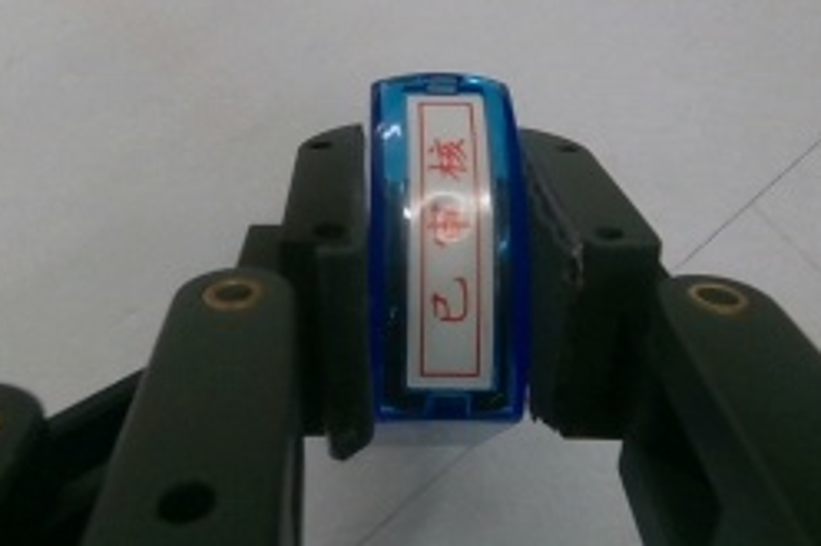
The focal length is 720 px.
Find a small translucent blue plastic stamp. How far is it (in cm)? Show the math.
Pixel: (448, 216)
Edge pixels: (446, 74), (452, 418)
Apparent span = sqrt((452 - 446)^2 + (418 - 74)^2) = 344 px
Physical span: about 5.3 cm
Distance from the camera = focal length * physical span / apparent span = 720 * 5.3 / 344 = 11.1 cm
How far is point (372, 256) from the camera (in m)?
0.102
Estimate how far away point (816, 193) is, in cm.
17.4
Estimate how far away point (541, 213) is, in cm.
9.8
